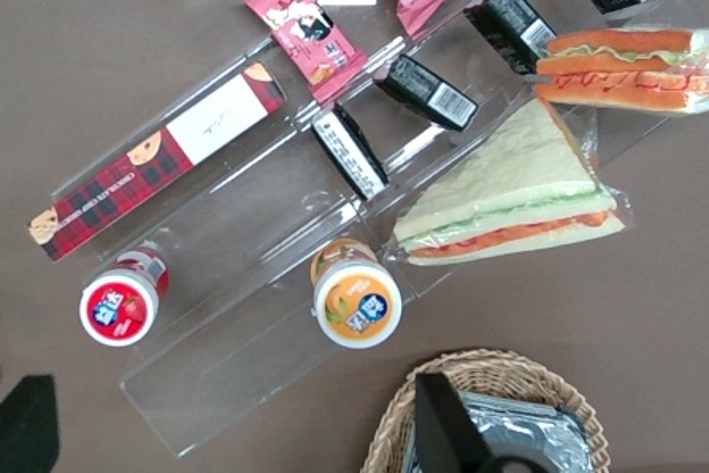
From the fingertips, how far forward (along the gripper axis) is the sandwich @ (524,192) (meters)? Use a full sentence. Ignoring sideways offset, the sandwich @ (524,192) is ahead of the fingertips along the gripper's axis by 0.225 m.
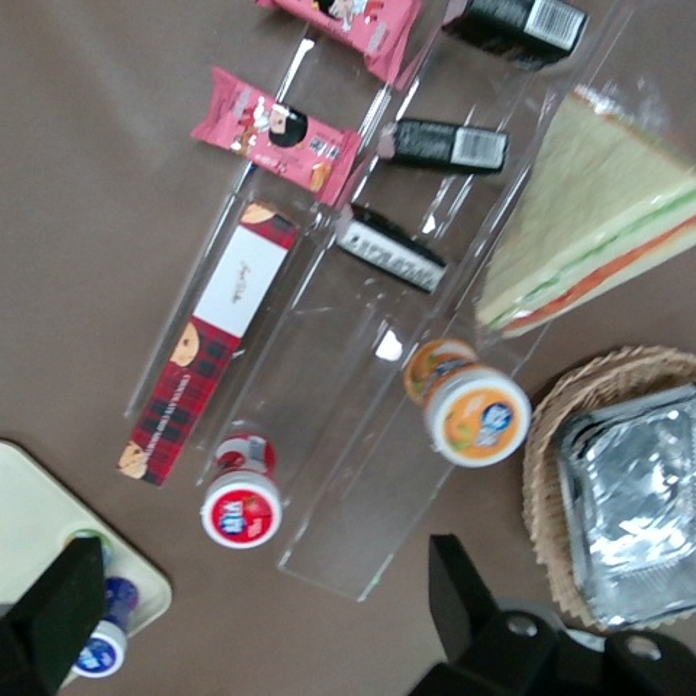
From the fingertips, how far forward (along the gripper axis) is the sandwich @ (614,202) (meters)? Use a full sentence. Ignoring sideways offset, the sandwich @ (614,202) is ahead of the fingertips along the gripper's axis by 0.143 m.
